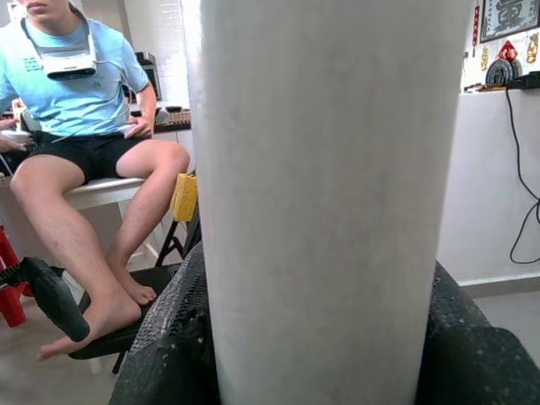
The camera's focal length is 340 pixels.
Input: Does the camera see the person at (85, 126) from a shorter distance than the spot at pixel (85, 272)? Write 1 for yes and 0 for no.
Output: 0
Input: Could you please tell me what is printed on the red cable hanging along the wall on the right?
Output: The cable there is black, with no visible print.
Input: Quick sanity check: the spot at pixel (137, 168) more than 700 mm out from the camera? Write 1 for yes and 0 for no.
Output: 1
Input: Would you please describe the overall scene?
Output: A large, pale cylindrical object fills the middle of the view, with dark gripper parts on either side of its lower end. On the left, someone sits on a white surface with their feet resting on a black seat. On the right, a black cable hangs down a white wall below some decorations.
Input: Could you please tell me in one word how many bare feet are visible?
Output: Two
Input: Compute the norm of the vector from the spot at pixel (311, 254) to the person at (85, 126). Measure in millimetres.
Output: 1384
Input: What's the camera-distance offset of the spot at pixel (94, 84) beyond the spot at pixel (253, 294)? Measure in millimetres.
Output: 1142
